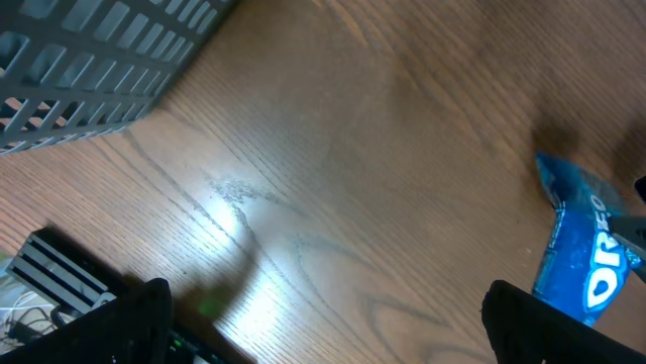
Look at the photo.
### does the surface at (x=60, y=133) sit closer to the lens than the surface at (x=392, y=272) does
Yes

### how far is it the surface at (x=59, y=163) to the surface at (x=318, y=257)
It's about 0.314 m.

### Along the viewing direction, how far away is the surface at (x=474, y=169)?
Estimated at 0.364 m.

### Determine whether the surface at (x=318, y=257) is positioned at a distance of less than 0.8 m from the camera.
Yes

### For this image, determine the depth of the surface at (x=59, y=163).
0.368 m, roughly.

### The surface at (x=85, y=294) to the surface at (x=474, y=169), how far?
Somewhere around 0.460 m.

